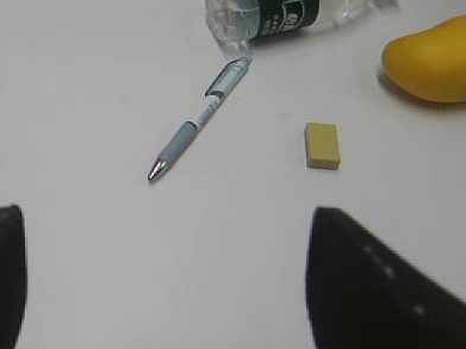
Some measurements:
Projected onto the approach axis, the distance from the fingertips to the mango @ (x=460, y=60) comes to 30.4 cm.
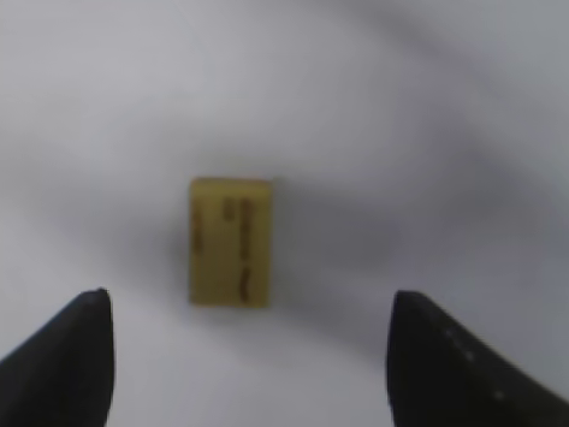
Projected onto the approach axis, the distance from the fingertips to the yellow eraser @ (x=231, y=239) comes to 3.2 cm.
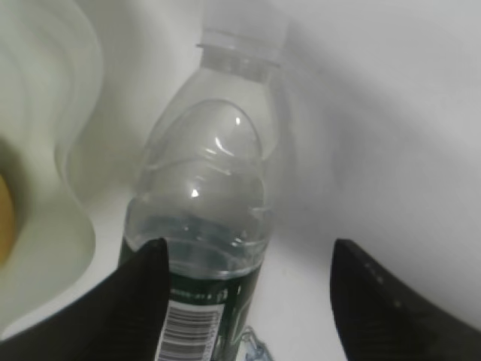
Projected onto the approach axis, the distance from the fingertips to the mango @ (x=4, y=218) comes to 4.8 cm.
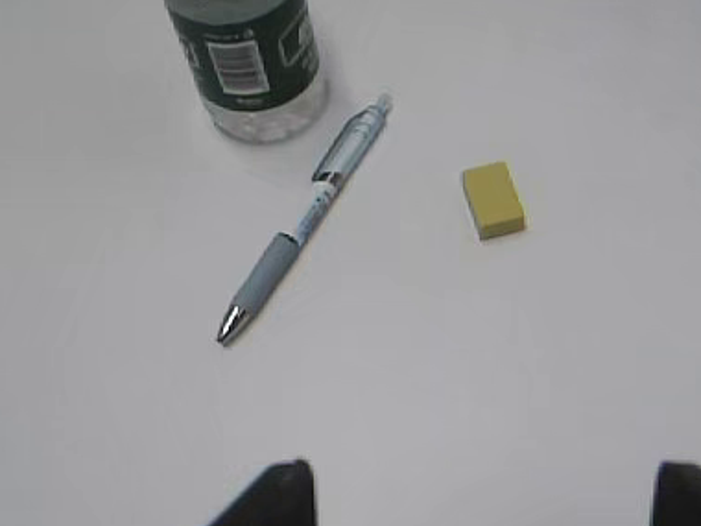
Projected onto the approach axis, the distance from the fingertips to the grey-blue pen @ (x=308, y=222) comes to 28.8 cm.
